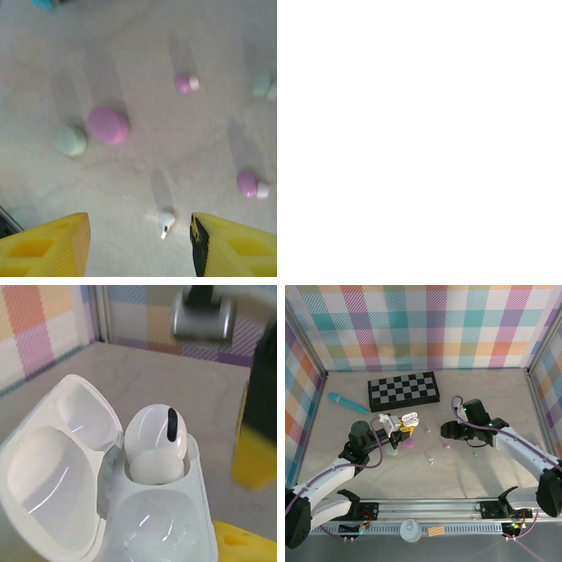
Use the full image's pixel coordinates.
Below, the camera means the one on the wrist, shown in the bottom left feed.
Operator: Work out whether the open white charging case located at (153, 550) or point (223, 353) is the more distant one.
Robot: It's point (223, 353).
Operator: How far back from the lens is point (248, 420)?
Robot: I'd estimate 18.9 centimeters.
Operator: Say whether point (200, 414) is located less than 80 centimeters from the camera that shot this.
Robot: Yes.
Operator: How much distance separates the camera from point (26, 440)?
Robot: Roughly 6.5 centimeters.
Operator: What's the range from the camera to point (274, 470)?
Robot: It's 19.2 centimeters away.
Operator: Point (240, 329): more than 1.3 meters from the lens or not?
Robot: No.
